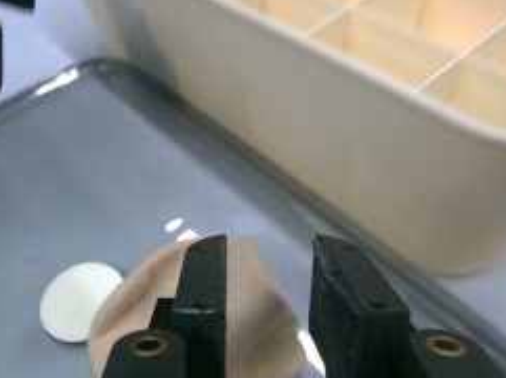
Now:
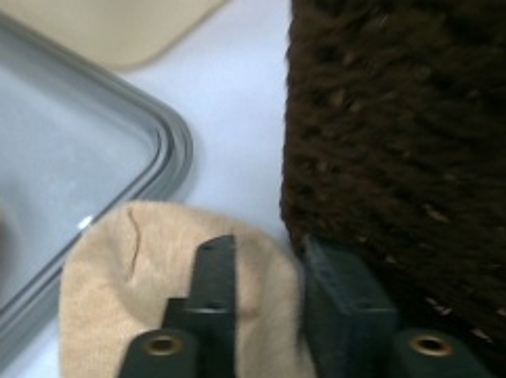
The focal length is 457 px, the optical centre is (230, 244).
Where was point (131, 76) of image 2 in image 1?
[456, 285]
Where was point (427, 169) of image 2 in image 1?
out of view
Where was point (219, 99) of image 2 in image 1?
out of view
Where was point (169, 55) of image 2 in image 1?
[496, 262]
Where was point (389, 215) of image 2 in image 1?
out of view
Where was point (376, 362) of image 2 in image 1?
on the gripper
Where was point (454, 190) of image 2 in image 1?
out of view
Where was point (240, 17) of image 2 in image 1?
out of view
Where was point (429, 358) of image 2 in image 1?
on the gripper
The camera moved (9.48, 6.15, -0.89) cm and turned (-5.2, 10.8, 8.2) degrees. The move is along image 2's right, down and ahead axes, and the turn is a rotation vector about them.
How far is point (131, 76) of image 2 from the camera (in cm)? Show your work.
Match in image 1: (456, 285)
Lens distortion: small
Corrected for the turn = (456, 285) rotated by (5.2, -10.8, -8.2) degrees = (357, 218)
Disparity in x = 357 - 131 = 226 px
Pixels from centre = 357 - 230 = 127 px
Depth = (focal length * move right - pixels from centre * move ahead) / disparity = (457 * 9.48 - 127 * (-0.89)) / 226 = (4332.36 - (-113.03)) / 226 = 4445.39 / 226 = 19.7 cm
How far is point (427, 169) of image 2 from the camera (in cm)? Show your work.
Match in image 1: out of view, so can't triangulate
Depth: about 9.3 cm
